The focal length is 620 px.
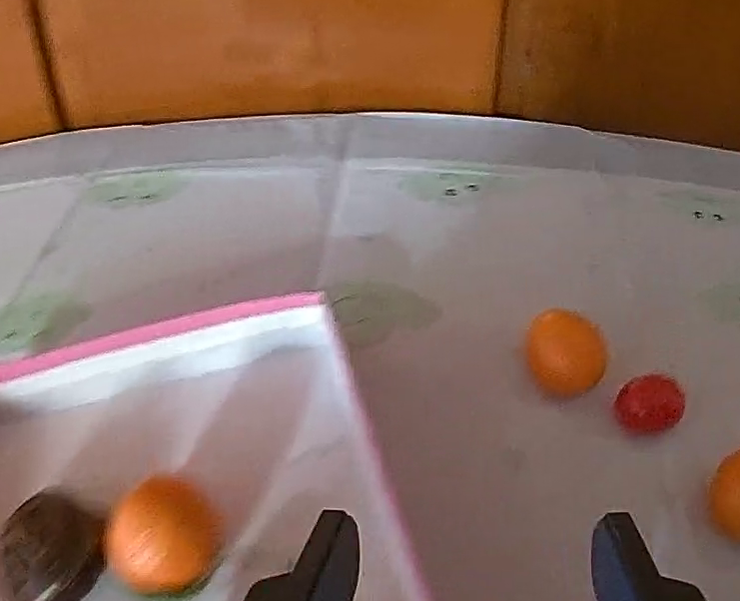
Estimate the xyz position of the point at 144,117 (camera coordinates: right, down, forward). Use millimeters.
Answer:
(-197, -158, 486)

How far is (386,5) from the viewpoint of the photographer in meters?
0.415

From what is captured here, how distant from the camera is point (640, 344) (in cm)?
28.2

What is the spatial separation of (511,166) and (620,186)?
7.5 cm

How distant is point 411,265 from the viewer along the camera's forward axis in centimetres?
32.5

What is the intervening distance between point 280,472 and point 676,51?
417mm

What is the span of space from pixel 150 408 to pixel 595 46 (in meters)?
0.393

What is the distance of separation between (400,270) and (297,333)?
0.078 meters

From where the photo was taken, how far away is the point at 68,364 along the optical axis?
253mm

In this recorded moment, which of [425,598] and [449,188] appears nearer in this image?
[425,598]

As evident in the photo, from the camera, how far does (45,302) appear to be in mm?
317

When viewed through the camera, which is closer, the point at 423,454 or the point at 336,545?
the point at 336,545

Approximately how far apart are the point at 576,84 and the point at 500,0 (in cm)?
9.2

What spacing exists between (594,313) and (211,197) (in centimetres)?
24.3

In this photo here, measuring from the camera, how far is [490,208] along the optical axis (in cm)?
36.1

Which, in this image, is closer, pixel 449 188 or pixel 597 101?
pixel 449 188

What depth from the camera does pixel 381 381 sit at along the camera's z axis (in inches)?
10.56

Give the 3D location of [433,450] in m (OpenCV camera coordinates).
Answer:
(0.025, 0.061, 0.242)

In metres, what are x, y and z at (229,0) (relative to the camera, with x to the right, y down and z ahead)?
(-0.113, -0.226, 0.417)

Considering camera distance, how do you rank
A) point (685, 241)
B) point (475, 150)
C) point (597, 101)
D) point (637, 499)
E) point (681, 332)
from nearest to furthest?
point (637, 499) → point (681, 332) → point (685, 241) → point (475, 150) → point (597, 101)

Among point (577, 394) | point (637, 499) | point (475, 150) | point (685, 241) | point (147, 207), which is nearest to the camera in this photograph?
point (637, 499)

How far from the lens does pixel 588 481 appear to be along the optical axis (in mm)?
228

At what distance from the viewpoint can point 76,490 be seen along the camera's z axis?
0.230 meters
